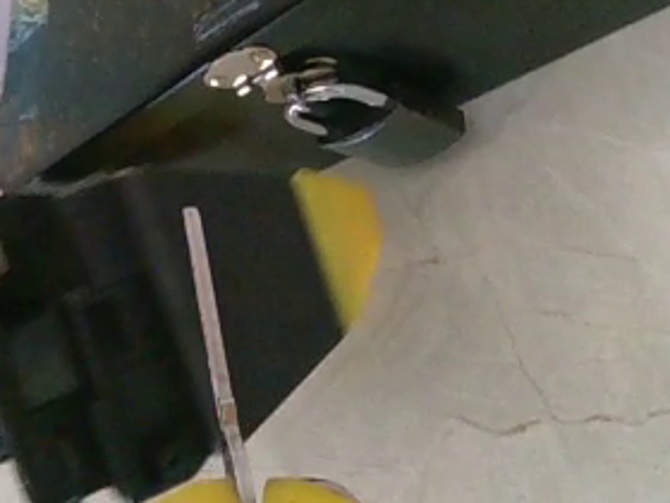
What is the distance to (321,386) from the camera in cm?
30.9

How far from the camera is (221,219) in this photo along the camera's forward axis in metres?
0.186

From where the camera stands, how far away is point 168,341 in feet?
0.608

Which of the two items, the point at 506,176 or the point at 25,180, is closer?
the point at 506,176

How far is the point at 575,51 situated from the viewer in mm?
255

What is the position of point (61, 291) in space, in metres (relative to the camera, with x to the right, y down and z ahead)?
(-0.054, 0.008, 0.182)

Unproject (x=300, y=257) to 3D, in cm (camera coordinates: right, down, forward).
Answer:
(-0.7, 0.1, 19.5)

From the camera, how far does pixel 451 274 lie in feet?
0.911

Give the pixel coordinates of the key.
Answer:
(216,346)

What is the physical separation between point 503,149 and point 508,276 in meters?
0.036

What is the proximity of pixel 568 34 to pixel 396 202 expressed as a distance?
0.252 ft

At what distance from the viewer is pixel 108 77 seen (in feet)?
0.856

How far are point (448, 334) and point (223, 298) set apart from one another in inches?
4.16

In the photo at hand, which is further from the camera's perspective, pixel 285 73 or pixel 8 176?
pixel 8 176

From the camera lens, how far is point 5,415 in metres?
0.179

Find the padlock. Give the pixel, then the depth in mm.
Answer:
[355, 113], 254 mm

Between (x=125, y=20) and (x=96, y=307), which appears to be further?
(x=125, y=20)

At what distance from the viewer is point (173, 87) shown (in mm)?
240

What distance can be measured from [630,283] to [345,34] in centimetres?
9.3
